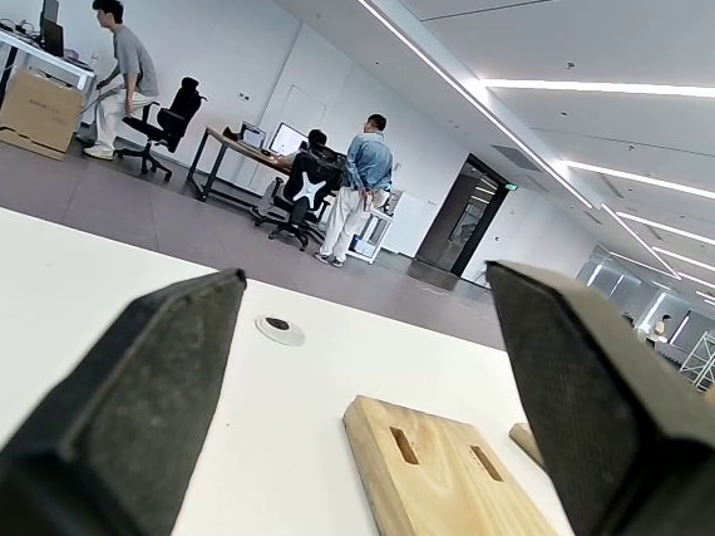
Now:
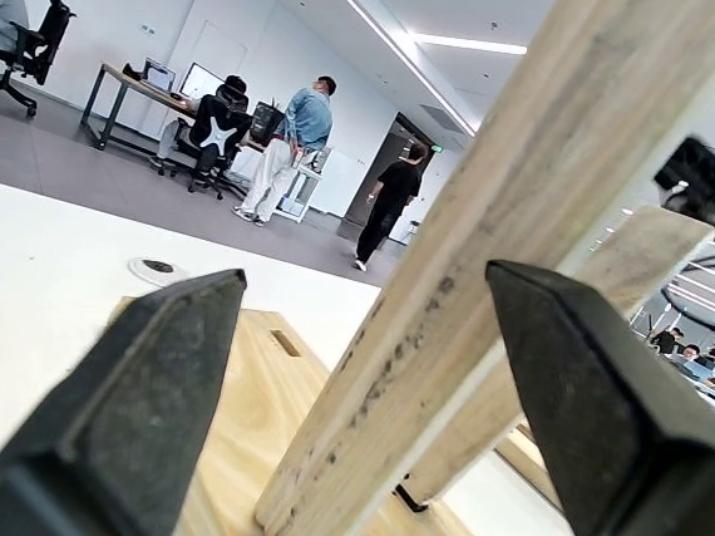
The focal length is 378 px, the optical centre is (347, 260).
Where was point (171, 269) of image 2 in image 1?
[287, 326]
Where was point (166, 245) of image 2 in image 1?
[278, 301]
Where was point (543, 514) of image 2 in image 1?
out of view
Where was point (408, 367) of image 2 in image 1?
hidden
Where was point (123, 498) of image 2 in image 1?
on the gripper
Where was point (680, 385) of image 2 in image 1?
on the gripper
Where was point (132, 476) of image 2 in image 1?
on the gripper
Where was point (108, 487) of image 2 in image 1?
on the gripper
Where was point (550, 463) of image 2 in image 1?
on the gripper
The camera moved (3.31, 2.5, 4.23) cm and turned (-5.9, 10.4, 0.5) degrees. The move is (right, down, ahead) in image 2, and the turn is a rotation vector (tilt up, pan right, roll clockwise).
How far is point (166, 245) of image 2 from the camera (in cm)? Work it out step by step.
Match in image 1: (278, 301)
Lens distortion: small
Corrected for the turn = (278, 301) rotated by (5.9, -10.4, -0.5) degrees = (205, 264)
Disparity in x = 205 - 166 = 39 px
Pixels from centre = 205 - 347 = -142 px
Depth = (focal length × move right - pixels from centre × move ahead) / disparity = (378 × 3.31 - (-142) × 4.23) / 39 = (1251.18 - (-600.66)) / 39 = 1851.84 / 39 = 47.5 cm
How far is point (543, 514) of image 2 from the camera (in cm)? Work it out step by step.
Match in image 1: out of view, so can't triangulate
Depth ≈ 36.4 cm
